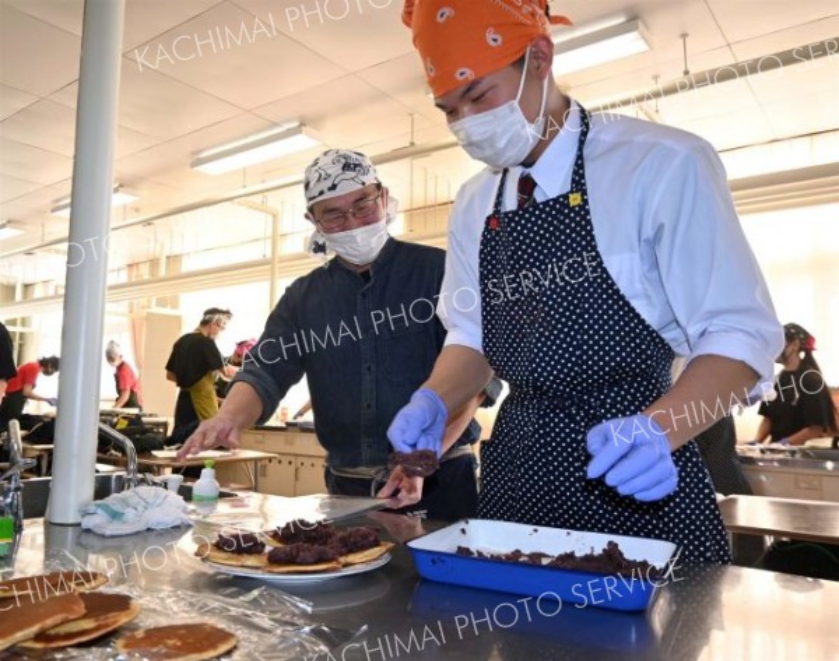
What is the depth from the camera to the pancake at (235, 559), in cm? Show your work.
Opposite edges: (196, 551), (267, 563)
True span across the view ≈ 11.6 cm
Span in pixels = √((267 - 196)² + (563 - 551)²) = 72 px
Focal length ≈ 710 px
Depth = focal length × true span / span in pixels = 710 × 11.6 / 72 = 114.4 cm
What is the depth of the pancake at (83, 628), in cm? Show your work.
Opposite edges: (27, 647), (130, 596)
True span across the view ≈ 14.3 cm
Span in pixels = √((130 - 27)² + (647 - 596)²) = 115 px
Depth = focal length × true span / span in pixels = 710 × 14.3 / 115 = 88.3 cm
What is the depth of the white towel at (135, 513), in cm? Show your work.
Opposite edges: (80, 524), (189, 507)
True span across the view ≈ 23.9 cm
Span in pixels = √((189 - 80)² + (524 - 507)²) = 110 px
Depth = focal length × true span / span in pixels = 710 × 23.9 / 110 = 154.3 cm
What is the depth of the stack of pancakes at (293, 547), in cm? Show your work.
Opposite edges: (198, 547), (392, 547)
True span across the view ≈ 32.5 cm
Span in pixels = 392 - 198 = 194 px
Depth = focal length × true span / span in pixels = 710 × 32.5 / 194 = 118.9 cm
